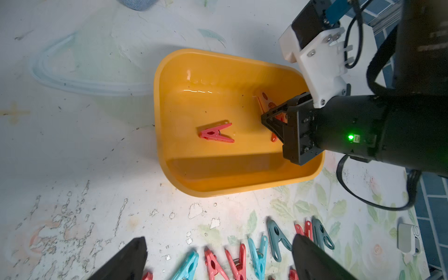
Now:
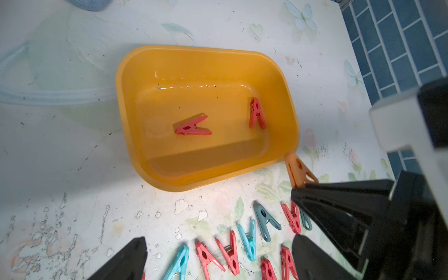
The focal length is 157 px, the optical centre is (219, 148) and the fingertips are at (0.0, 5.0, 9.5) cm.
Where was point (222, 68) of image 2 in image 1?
[252, 78]
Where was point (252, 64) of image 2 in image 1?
[282, 78]
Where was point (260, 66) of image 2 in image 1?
[290, 81]
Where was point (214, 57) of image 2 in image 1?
[247, 66]
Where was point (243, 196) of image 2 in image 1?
[257, 210]
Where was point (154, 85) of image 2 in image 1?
[185, 86]
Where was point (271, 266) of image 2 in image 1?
out of view
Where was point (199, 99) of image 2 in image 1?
[225, 106]
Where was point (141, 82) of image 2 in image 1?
[173, 82]
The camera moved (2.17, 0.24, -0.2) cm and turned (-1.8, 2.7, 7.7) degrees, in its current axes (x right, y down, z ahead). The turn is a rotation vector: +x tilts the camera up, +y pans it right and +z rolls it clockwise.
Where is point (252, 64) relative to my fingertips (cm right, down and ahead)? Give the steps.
Same point in image 1: (282, 78)
Lens distortion: small, but non-square pixels can throw off triangulation
Estimated depth ≈ 26.0 cm
Right of the camera ≈ 5.4 cm
Down from the camera ≈ -13.0 cm
From the fingertips = (right, down, depth) − fingertips = (5.4, -13.0, 26.0) − (0.0, 5.0, 9.5) = (5.4, -18.0, 16.5) cm
Between the fingers? no
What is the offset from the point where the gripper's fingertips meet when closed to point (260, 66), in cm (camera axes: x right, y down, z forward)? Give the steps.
Same point in image 1: (290, 81)
Lens distortion: small, but non-square pixels can throw off triangulation
Estimated depth ≈ 26.2 cm
Right of the camera ≈ 6.9 cm
Down from the camera ≈ -12.8 cm
From the fingertips = (right, down, depth) − fingertips = (6.9, -12.8, 26.2) − (0.0, 5.0, 9.5) = (6.9, -17.8, 16.7) cm
Between the fingers? no
